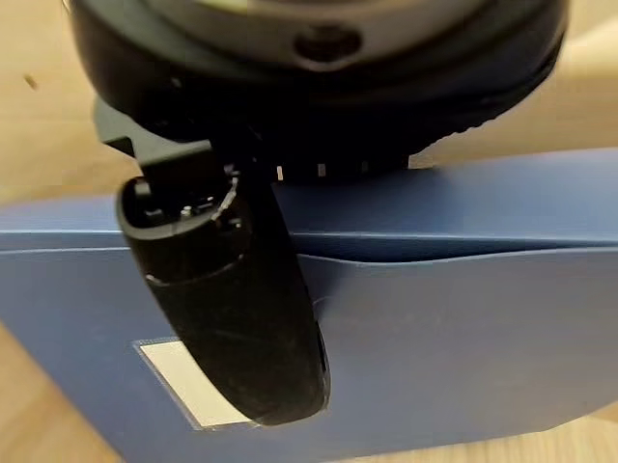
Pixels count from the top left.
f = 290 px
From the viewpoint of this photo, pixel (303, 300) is 7 centimeters away.
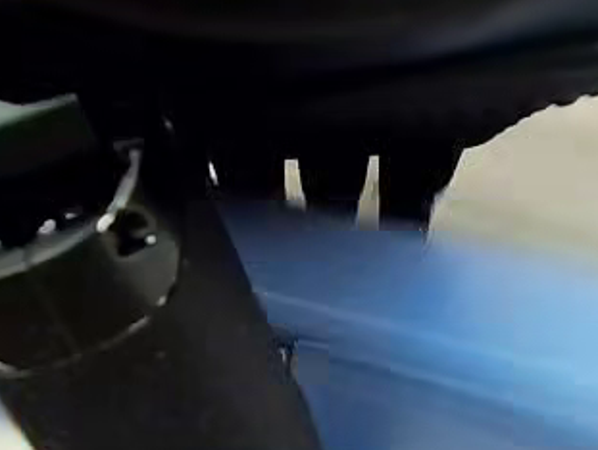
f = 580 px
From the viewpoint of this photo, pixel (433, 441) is 9 centimeters away.
